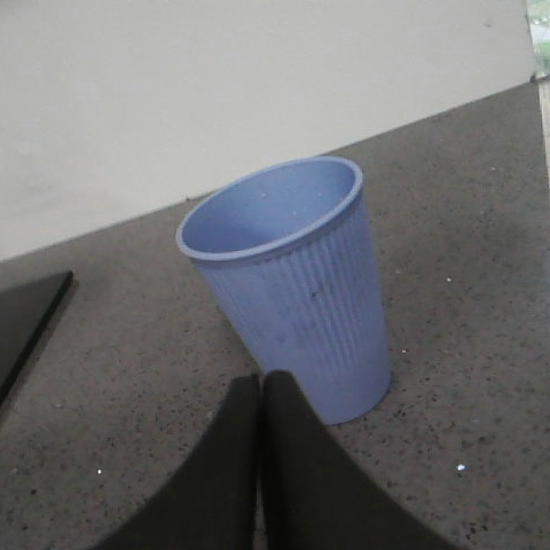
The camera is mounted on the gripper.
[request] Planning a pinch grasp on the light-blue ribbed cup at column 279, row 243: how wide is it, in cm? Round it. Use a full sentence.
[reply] To grasp the light-blue ribbed cup at column 279, row 243, the gripper must open about 7 cm.
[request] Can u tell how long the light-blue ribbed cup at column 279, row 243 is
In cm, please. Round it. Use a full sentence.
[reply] The real-world length of the light-blue ribbed cup at column 279, row 243 comes to approximately 12 cm.
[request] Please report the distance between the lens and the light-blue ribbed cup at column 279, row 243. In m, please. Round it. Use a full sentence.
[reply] The depth of the light-blue ribbed cup at column 279, row 243 is 0.20 m.
